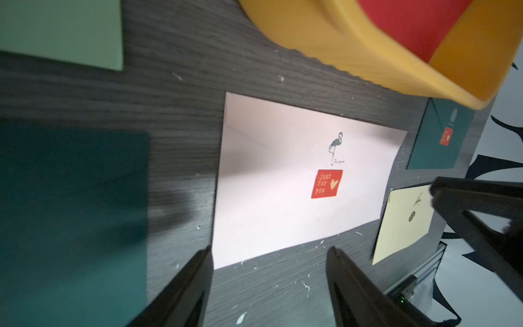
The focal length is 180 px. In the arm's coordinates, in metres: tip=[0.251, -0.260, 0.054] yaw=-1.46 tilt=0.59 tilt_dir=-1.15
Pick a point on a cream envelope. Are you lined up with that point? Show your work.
Cream envelope: pixel (282, 142)
Spot straight below the gripper: (235, 221)
Error right in the picture ≈ 0.038 m
Error up in the picture ≈ 0.048 m
Picture right, in the arm's axes = (cos(yaw), sin(yaw)) = (cos(-1.46), sin(-1.46)) = (0.111, -0.994)
Picture up, in the arm's axes = (-sin(yaw), cos(yaw)) = (0.994, 0.111)
Move = error right × picture right + error up × picture up = 0.038 × (0.111, -0.994) + 0.048 × (0.994, 0.111) = (0.052, -0.032) m
Goal = tip + move = (0.251, -0.260) + (0.052, -0.032) = (0.303, -0.292) m
Length of the move = √(0.052² + (-0.032)²) = 0.061 m
Lined up (within 0.02 m)? 0.061 ≥ 0.02, so no
